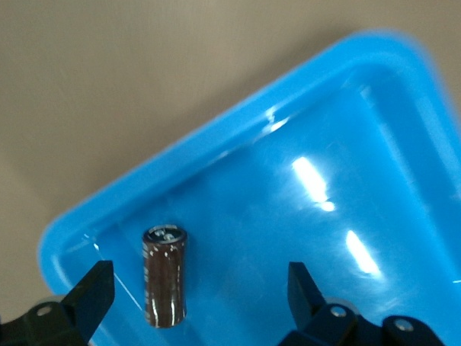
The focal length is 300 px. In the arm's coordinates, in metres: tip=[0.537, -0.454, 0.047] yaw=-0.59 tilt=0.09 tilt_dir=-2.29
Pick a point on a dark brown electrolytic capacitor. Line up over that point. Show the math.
Dark brown electrolytic capacitor: pixel (164, 277)
Spot straight below the gripper: (205, 242)
Offset right in the image ≈ -0.025 m
Offset up in the image ≈ -0.009 m
Image right, in the arm's axes = (cos(yaw), sin(yaw)) = (cos(-0.59), sin(-0.59)) = (0.831, -0.556)
Image up, in the arm's axes = (-sin(yaw), cos(yaw)) = (0.556, 0.831)
Move = offset right × image right + offset up × image up = -0.025 × (0.831, -0.556) + (-0.009) × (0.556, 0.831) = (-0.026, 0.006) m
Target = tip + move = (0.537, -0.454) + (-0.026, 0.006) = (0.511, -0.448) m
Distance to move = √((-0.026)² + 0.006²) = 0.027 m
Lined up to begin with (within 0.02 m)? 0.027 ≥ 0.02, so no
